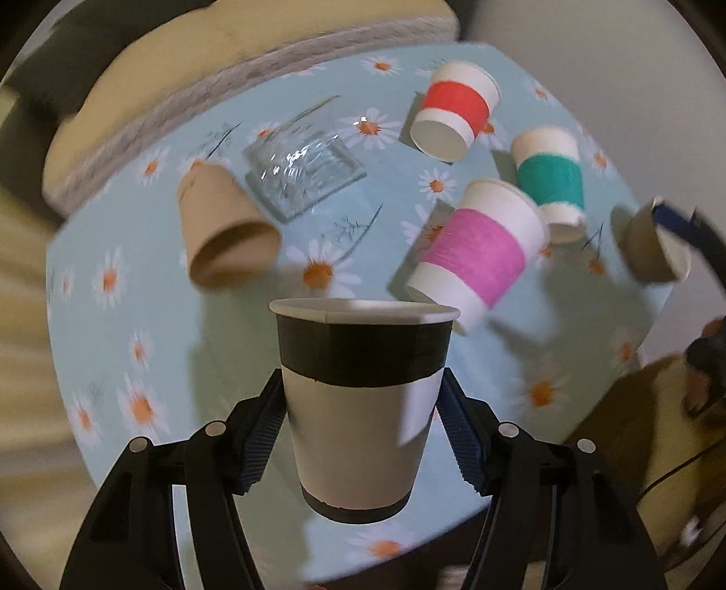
| the surface at 199,107 distance from lens | 24.3 centimetres |
| the surface at 453,179 z-depth | 23.2 centimetres |
| camera depth of the surface at 480,111 | 18.8 centimetres |
| farther one between the surface at 392,507 and the surface at 299,208 | the surface at 299,208 |
